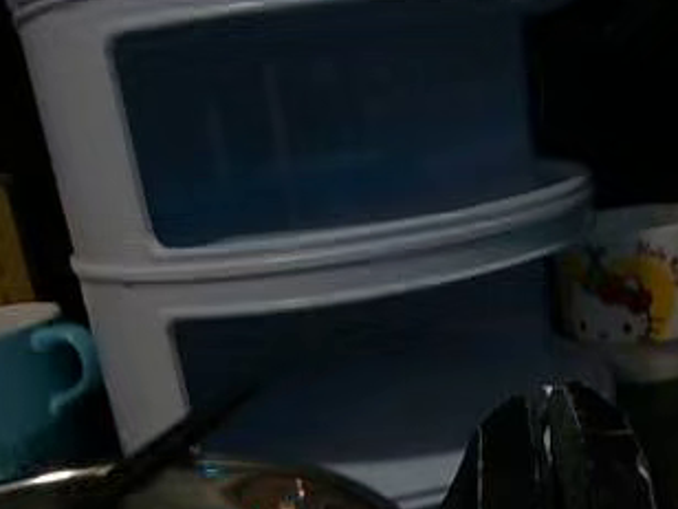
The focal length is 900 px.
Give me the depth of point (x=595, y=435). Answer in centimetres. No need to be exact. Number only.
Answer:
9
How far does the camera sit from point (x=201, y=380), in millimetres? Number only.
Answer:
357
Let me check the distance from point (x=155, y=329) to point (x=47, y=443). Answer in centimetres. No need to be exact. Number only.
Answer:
14
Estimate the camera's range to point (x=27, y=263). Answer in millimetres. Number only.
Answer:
533
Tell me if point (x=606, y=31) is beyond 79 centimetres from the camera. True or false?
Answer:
false
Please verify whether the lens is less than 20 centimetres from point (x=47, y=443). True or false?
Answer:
false
